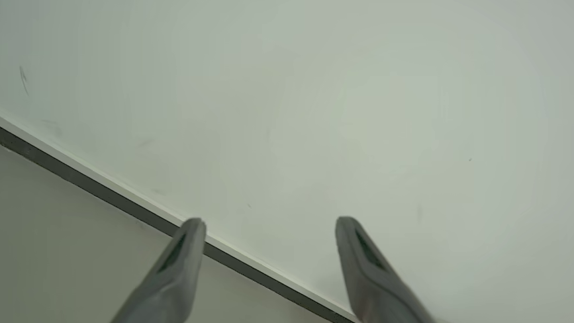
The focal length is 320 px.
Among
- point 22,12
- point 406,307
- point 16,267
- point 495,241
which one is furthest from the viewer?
point 495,241

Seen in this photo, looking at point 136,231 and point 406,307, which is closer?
point 406,307

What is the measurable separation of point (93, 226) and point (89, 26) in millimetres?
403

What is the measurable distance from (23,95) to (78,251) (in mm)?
342

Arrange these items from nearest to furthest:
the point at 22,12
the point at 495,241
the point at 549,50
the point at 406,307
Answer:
the point at 406,307
the point at 22,12
the point at 549,50
the point at 495,241

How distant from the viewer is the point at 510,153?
0.751 meters

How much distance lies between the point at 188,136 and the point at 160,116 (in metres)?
0.069

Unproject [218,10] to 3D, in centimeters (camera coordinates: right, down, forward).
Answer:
(-12.2, -26.9, 60.0)

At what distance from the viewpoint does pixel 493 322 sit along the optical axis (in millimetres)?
995

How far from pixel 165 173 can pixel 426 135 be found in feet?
1.909

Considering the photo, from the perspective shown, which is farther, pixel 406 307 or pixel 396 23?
pixel 396 23

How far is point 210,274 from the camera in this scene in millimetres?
781

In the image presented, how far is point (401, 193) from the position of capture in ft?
2.559

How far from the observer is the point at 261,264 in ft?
2.754

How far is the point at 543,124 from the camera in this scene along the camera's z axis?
726mm

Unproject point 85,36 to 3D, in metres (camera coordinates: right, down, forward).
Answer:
(-0.376, -0.235, 0.598)

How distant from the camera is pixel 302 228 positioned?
80.9 centimetres

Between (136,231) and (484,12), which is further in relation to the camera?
(136,231)

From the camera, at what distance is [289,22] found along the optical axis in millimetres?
617

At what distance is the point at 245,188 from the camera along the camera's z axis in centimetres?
75.0

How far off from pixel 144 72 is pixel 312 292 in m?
0.710

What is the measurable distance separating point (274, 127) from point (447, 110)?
0.359 meters

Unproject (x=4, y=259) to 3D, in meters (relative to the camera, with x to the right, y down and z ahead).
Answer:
(-0.485, 0.164, 0.490)
